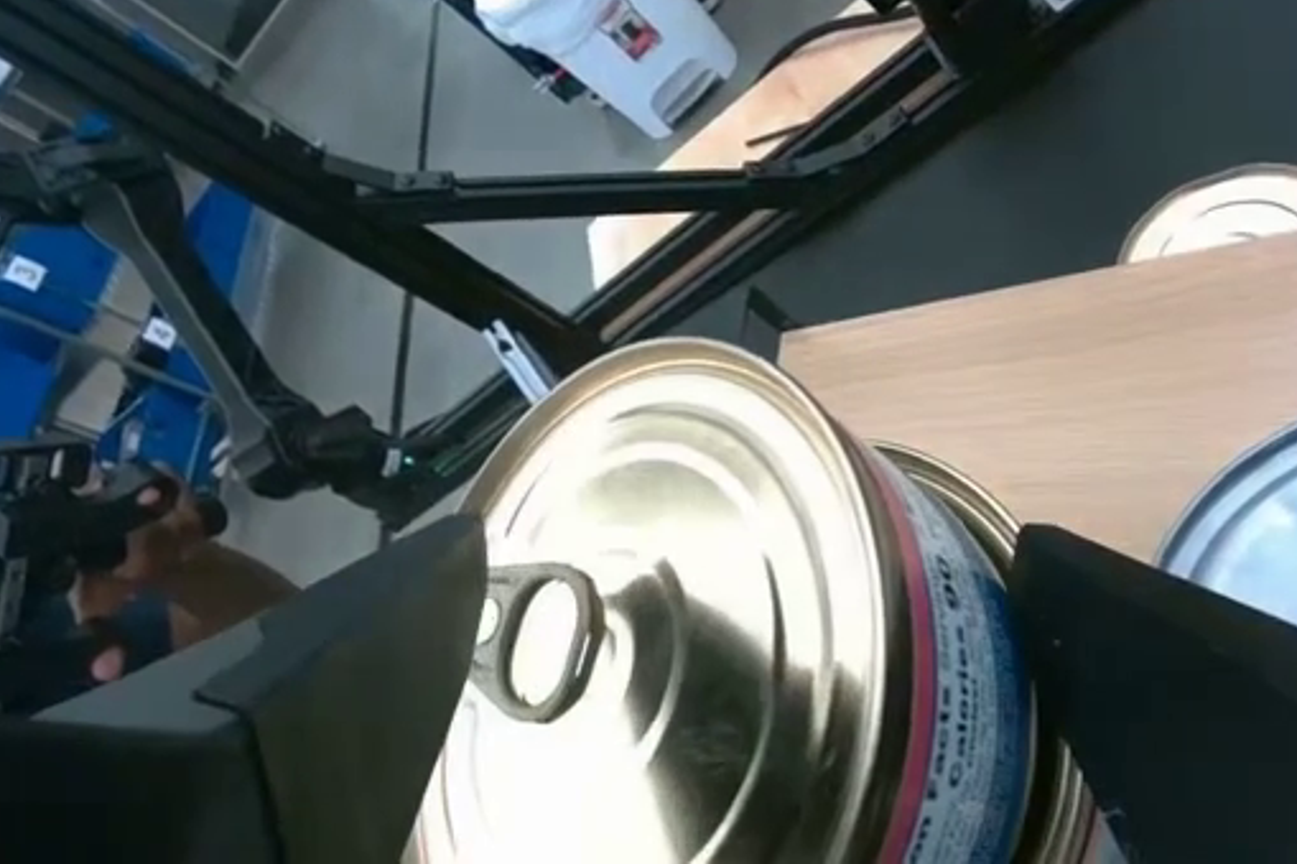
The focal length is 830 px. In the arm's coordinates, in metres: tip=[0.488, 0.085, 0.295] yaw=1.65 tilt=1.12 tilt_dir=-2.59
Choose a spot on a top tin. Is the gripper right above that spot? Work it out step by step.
Top tin: at (503, 587)
Spot straight below the gripper: (1270, 784)
Gap right in the image ≈ -0.028 m
Gap up in the image ≈ -0.005 m (measured parallel to the ground, though from here the point appears above the landing spot)
Image right, in the arm's axes = (cos(yaw), sin(yaw)) = (cos(1.65), sin(1.65)) = (-0.079, 0.997)
Image up, in the arm's axes = (-sin(yaw), cos(yaw)) = (-0.997, -0.079)
Move = gap right * image right + gap up * image up = -0.028 * (-0.079, 0.997) + (-0.005) * (-0.997, -0.079) = (0.007, -0.028) m
Target = tip + move = (0.488, 0.085) + (0.007, -0.028) = (0.495, 0.057) m
Length of the move = sqrt(0.007^2 + (-0.028)^2) = 0.029 m
Lined up (within 0.02 m)? 0.029 >= 0.02, so no
